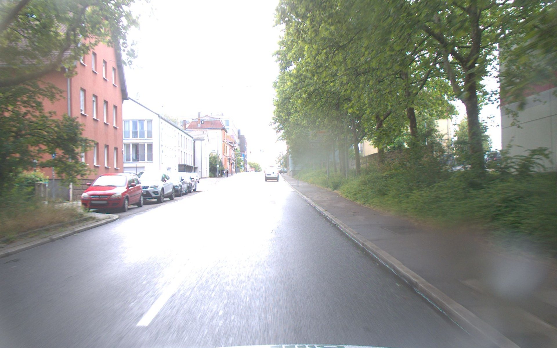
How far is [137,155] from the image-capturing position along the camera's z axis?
57.5 metres

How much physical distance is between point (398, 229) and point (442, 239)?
71.1 inches

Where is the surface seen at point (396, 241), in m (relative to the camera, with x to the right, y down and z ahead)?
(2.35, 1.38, 9.70)

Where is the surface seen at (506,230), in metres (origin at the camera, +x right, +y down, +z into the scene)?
(4.09, 1.04, 8.58)

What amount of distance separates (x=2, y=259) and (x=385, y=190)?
13.4m

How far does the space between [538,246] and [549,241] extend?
0.92 ft

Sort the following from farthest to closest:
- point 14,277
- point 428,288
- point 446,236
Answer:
point 446,236
point 14,277
point 428,288

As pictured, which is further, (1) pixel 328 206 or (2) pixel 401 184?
(1) pixel 328 206

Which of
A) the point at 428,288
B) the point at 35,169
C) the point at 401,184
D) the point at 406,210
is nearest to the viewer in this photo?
the point at 428,288

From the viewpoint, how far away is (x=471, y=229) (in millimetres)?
9828

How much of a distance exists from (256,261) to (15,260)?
4.11 m

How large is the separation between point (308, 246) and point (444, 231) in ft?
10.6

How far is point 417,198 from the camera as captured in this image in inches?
559

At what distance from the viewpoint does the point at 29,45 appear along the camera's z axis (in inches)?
502

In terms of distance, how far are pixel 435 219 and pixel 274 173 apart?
5812cm

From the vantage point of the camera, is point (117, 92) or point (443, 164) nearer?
point (443, 164)

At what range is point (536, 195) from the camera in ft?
28.3

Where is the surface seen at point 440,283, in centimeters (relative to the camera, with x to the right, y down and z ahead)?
(203, 138, 604)

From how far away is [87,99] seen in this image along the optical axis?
29521mm

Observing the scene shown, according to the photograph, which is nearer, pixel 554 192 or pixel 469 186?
pixel 554 192

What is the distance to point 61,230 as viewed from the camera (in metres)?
10.8

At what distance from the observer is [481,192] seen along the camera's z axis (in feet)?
36.2

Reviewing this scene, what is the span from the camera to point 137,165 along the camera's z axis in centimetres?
5742
